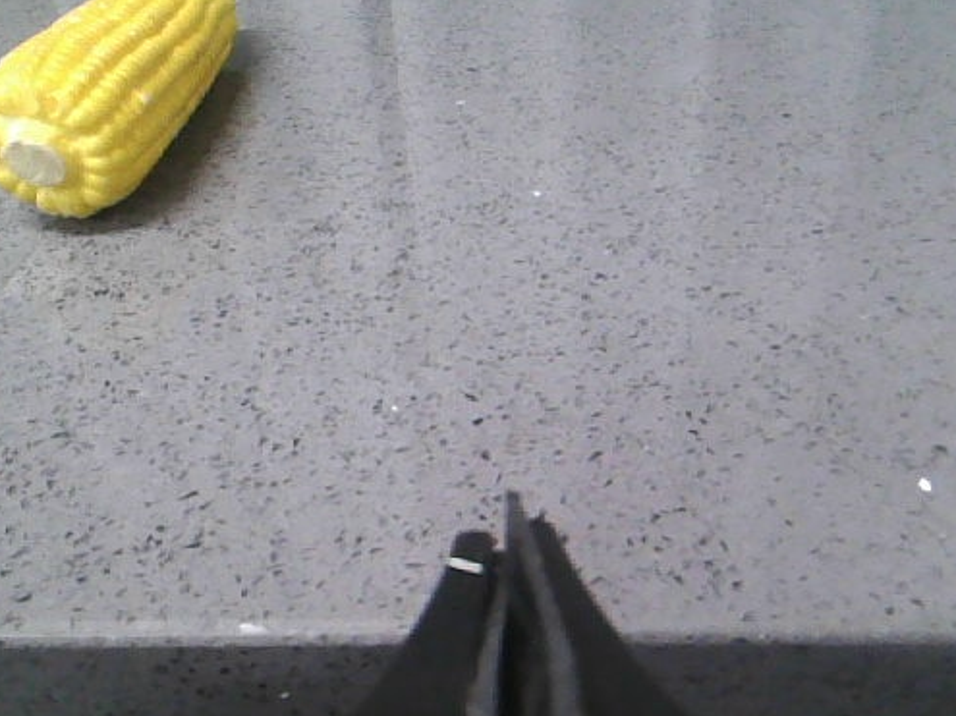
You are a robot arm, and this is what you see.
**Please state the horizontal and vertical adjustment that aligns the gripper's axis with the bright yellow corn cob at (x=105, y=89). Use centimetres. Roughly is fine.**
The gripper should go 12 centimetres to the left and 4 centimetres up.

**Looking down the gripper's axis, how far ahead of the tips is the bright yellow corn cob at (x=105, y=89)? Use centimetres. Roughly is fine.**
18 centimetres from the fingertips.

